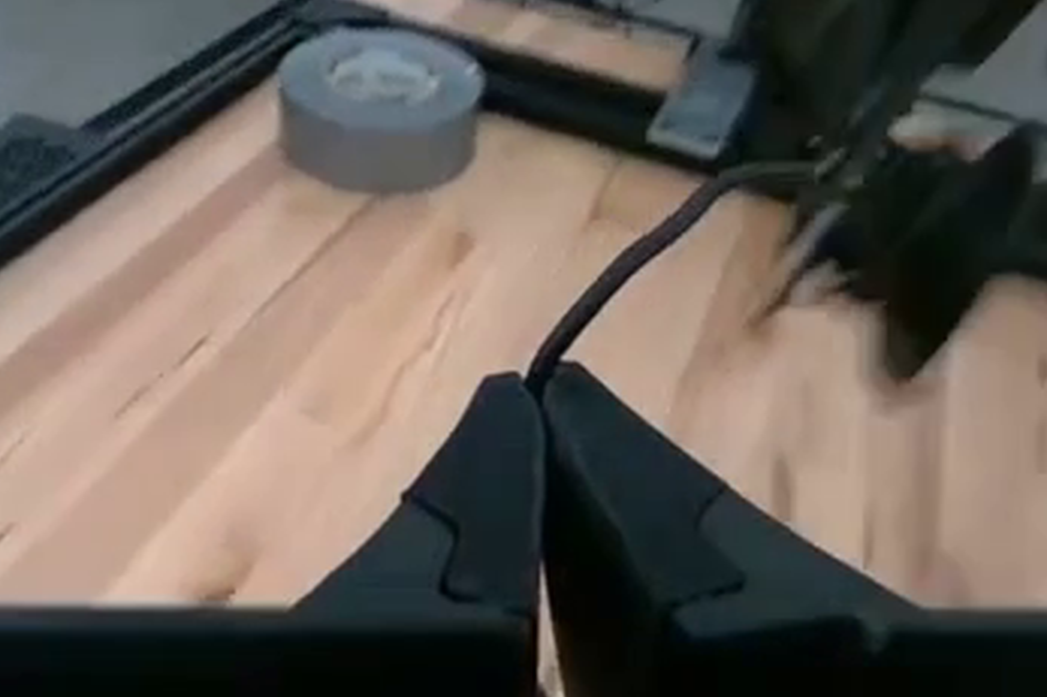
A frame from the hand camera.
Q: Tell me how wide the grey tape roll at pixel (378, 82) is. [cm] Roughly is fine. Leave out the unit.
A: 13
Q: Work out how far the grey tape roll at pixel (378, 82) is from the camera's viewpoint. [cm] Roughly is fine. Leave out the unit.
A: 65
